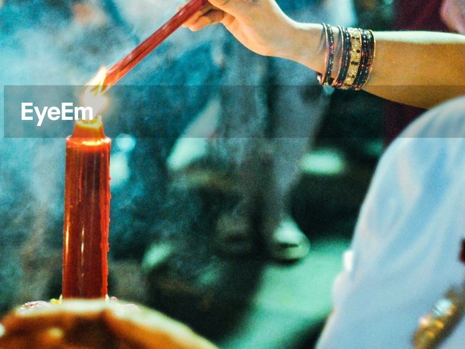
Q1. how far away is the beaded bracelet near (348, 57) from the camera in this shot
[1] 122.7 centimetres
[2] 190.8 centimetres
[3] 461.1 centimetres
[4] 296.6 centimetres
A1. [1]

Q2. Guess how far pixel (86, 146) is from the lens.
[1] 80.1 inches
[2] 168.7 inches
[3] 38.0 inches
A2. [3]

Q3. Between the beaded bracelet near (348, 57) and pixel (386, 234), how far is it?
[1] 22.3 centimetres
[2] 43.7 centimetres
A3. [2]

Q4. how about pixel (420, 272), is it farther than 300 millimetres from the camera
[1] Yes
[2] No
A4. [1]

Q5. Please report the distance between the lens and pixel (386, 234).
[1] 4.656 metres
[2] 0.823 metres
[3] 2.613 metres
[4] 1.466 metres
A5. [2]

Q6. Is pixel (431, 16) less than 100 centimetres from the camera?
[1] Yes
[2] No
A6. [2]

